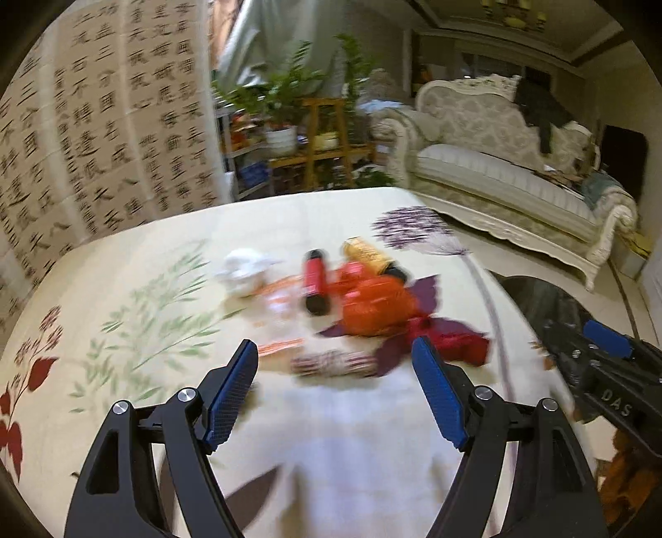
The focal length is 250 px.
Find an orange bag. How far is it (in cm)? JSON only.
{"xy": [380, 305], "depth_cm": 16.8}
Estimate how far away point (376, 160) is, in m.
2.486
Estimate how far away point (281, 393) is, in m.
0.156
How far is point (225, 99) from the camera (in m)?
0.734
